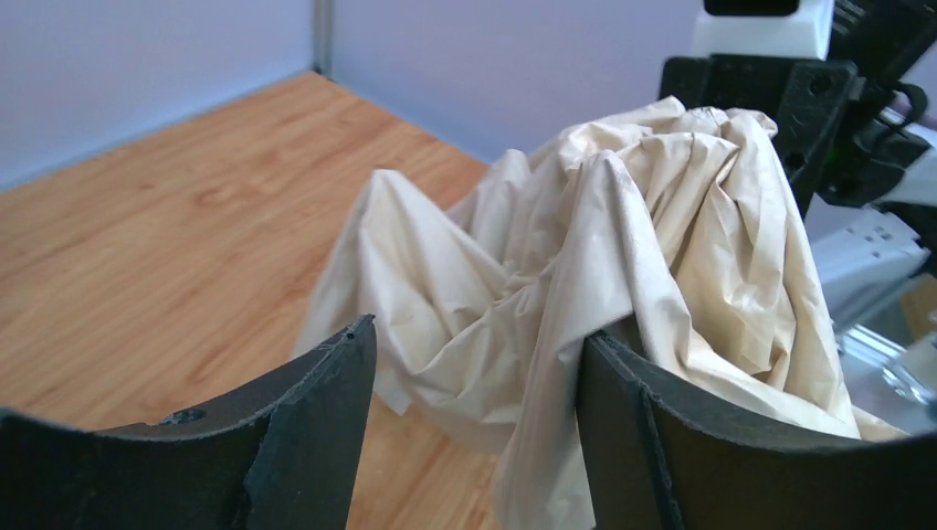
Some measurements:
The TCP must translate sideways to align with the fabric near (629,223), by 4.4 centimetres right.
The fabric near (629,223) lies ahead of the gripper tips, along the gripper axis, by 1.4 centimetres.
